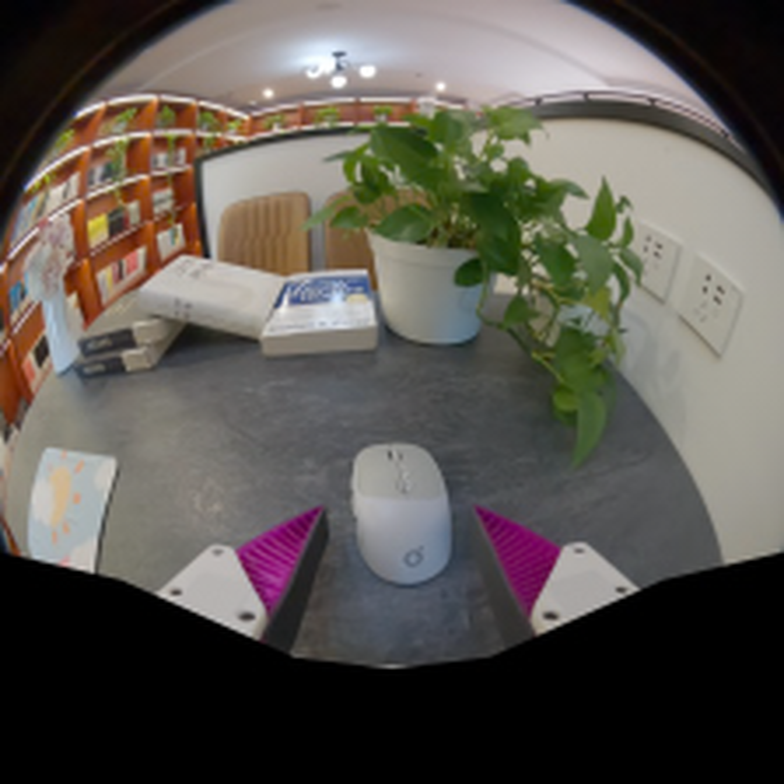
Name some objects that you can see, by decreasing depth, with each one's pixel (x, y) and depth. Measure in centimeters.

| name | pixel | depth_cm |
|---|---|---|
| wooden chair | [264, 232] | 104.1 |
| wooden chair | [344, 250] | 88.1 |
| white book | [316, 313] | 37.6 |
| white book | [190, 288] | 33.5 |
| potted green plant | [463, 236] | 27.6 |
| white computer mouse | [400, 498] | 17.6 |

